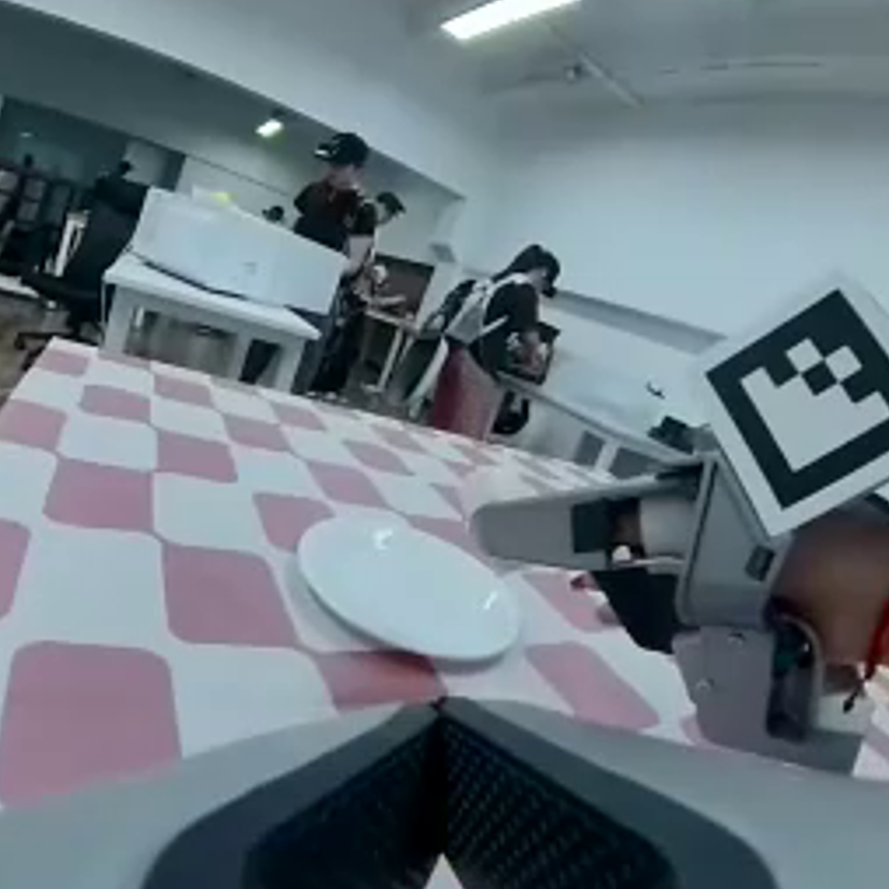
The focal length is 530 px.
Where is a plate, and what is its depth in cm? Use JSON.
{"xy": [400, 589], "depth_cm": 33.6}
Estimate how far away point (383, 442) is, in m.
0.658
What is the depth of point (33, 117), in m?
3.876
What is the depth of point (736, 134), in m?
2.830
